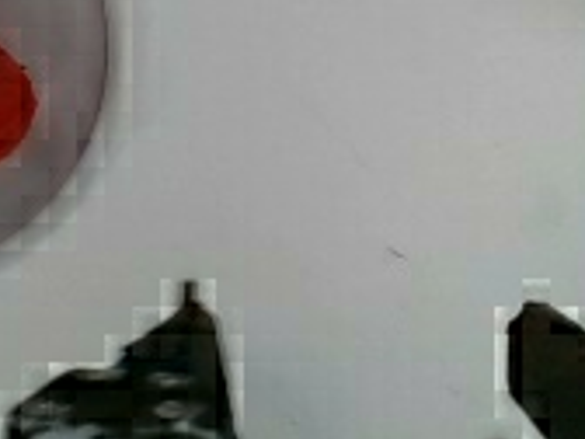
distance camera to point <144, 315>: 0.476 metres
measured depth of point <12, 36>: 0.475 metres
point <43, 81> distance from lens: 0.477 metres
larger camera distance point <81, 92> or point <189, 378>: point <81, 92>
